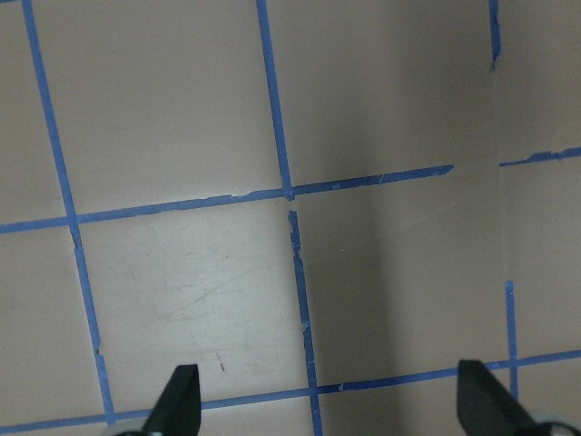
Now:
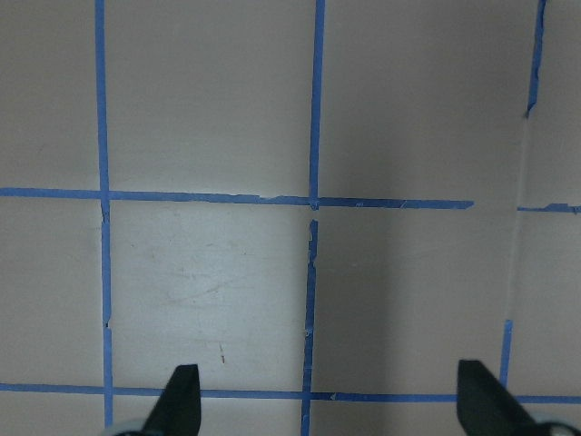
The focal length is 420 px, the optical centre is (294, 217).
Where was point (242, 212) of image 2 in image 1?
[217, 214]
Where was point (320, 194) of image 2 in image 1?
[293, 183]
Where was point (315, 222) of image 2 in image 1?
[293, 213]
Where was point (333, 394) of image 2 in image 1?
[341, 385]
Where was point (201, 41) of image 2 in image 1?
[143, 44]
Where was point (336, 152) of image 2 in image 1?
[302, 136]
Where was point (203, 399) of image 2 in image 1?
[208, 410]
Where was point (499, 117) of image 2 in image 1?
[466, 73]
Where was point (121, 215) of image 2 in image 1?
[93, 238]
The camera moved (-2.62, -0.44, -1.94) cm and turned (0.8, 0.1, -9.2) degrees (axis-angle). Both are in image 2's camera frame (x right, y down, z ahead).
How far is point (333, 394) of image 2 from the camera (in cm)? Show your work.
Match in image 1: (341, 385)
Lens distortion: small
Corrected for the turn = (341, 385) rotated by (-0.8, -0.1, 9.2) degrees = (312, 397)
Disparity in x = 312 - 333 = -21 px
Pixels from centre = 312 - 294 = 18 px
Depth = (focal length × move right - pixels from centre × move ahead) / disparity = (420 × (-2.62) - 18 × (-1.94)) / (-21) = (-1100.4 - (-34.92)) / (-21) = -1065.48 / (-21) = 50.7 cm
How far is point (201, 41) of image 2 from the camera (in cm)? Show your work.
Match in image 1: (143, 44)
Lens distortion: small
Corrected for the turn = (143, 44) rotated by (-0.8, -0.1, 9.2) degrees = (172, 29)
Disparity in x = 172 - 201 = -29 px
Pixels from centre = 172 - 294 = -122 px
Depth = (focal length × move right - pixels from centre × move ahead) / disparity = (420 × (-2.62) - (-122) × (-1.94)) / (-29) = (-1100.4 - 236.68) / (-29) = -1337.08 / (-29) = 46.1 cm
